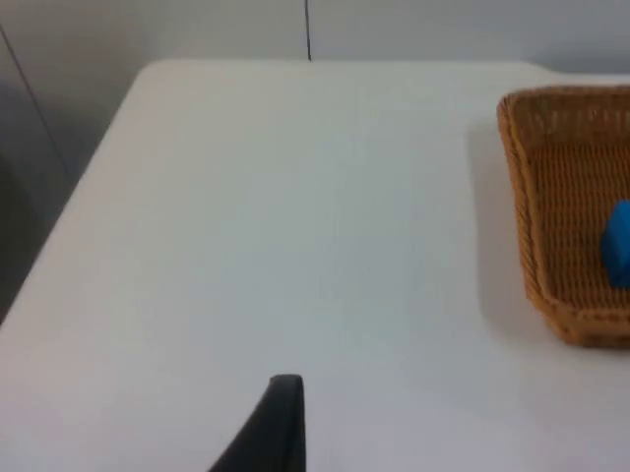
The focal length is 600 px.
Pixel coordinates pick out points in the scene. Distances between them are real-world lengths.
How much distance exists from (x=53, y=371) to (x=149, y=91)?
387 millimetres

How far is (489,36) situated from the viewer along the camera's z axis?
73.0 centimetres

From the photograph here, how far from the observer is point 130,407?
443 millimetres

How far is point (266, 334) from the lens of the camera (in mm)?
483

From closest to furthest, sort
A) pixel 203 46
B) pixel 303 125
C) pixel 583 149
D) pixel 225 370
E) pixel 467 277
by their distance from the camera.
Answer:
1. pixel 225 370
2. pixel 467 277
3. pixel 583 149
4. pixel 303 125
5. pixel 203 46

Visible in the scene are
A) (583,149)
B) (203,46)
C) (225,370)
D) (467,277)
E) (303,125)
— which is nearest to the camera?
(225,370)

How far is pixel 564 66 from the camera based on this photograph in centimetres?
75.1

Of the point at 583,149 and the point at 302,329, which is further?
the point at 583,149

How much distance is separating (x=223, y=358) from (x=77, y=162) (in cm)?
58.0

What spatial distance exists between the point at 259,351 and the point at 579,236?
0.293 m

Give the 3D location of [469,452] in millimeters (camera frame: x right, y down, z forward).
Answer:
(102, 140, 412)

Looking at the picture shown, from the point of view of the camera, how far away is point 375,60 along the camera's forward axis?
2.504 feet

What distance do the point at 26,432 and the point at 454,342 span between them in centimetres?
32.1

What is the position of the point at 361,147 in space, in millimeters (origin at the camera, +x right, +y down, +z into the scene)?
(46, -106, 644)

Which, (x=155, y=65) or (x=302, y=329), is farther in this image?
(x=155, y=65)

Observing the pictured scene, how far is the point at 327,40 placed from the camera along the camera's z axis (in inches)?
29.52

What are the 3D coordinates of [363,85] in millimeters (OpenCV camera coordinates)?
(54, -195, 728)

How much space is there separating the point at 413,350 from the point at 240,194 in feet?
0.789

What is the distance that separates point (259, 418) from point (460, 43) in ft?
2.369

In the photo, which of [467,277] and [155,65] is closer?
[467,277]

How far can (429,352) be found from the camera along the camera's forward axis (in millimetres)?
467

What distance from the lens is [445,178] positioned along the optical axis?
60.6cm

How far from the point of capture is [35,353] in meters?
0.478
